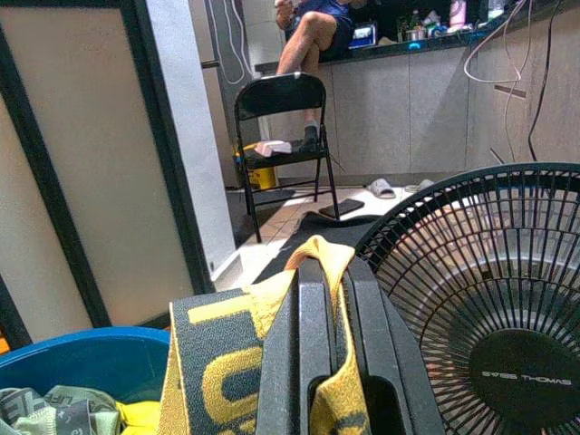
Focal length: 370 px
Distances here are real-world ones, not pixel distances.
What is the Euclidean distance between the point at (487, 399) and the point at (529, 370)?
about 41 millimetres
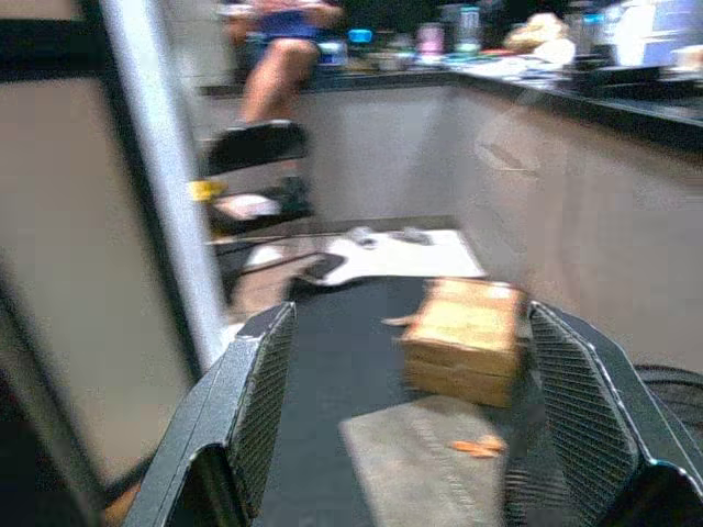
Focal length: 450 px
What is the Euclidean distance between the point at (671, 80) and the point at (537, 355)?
about 1115 millimetres
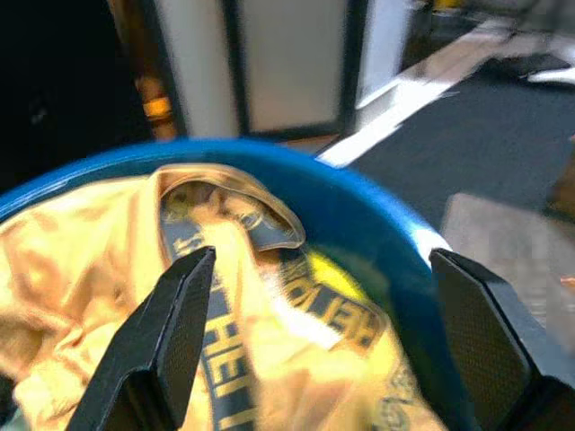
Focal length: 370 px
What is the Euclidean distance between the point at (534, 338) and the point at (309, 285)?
about 147 millimetres
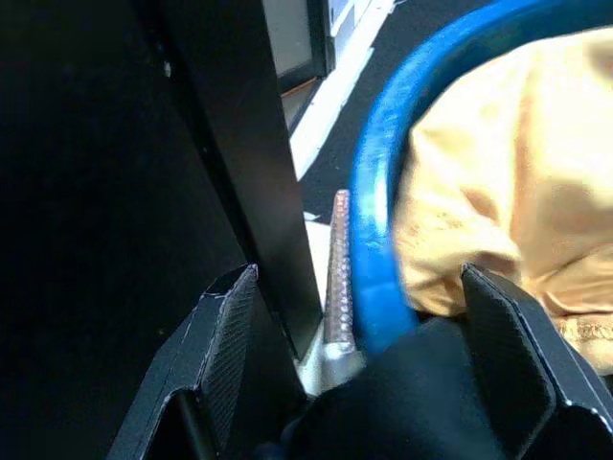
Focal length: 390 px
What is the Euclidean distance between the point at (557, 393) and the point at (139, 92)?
about 192 millimetres
